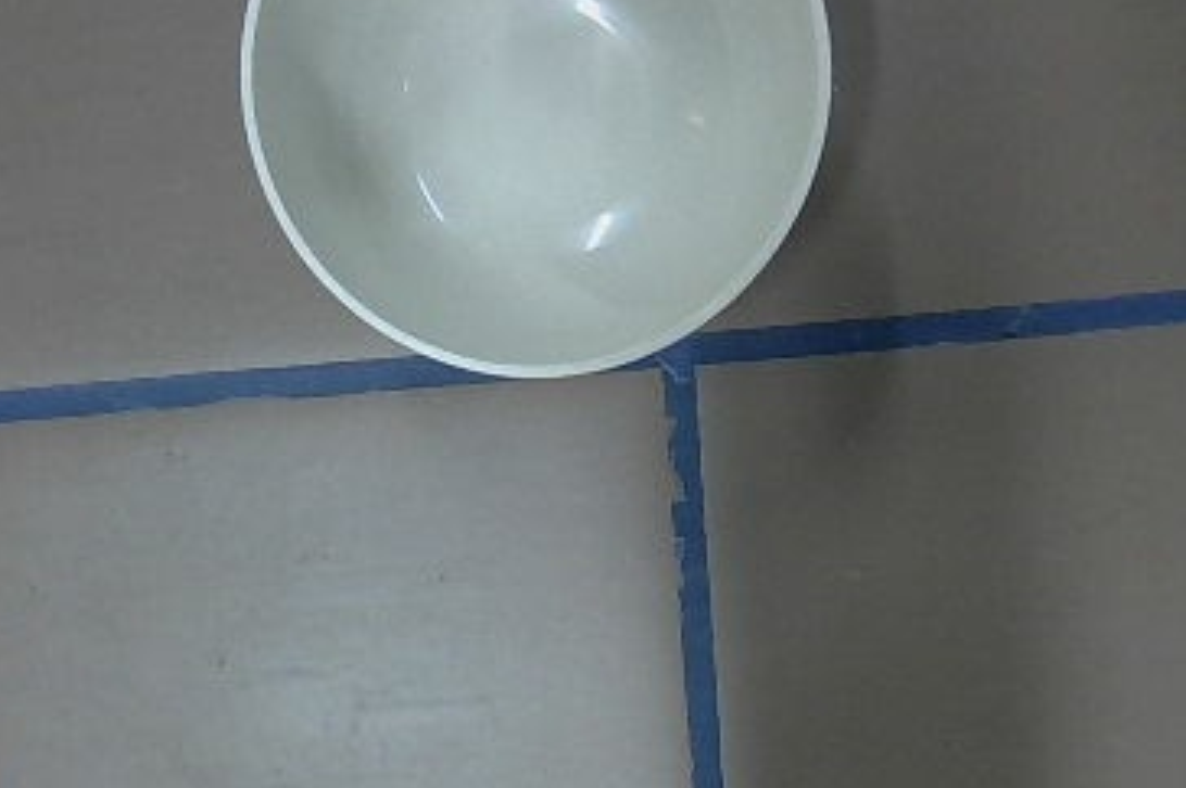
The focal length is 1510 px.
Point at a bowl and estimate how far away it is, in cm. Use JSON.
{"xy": [539, 53], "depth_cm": 44.7}
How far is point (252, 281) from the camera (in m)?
0.46
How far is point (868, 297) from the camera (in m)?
0.46
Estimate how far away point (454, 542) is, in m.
0.47
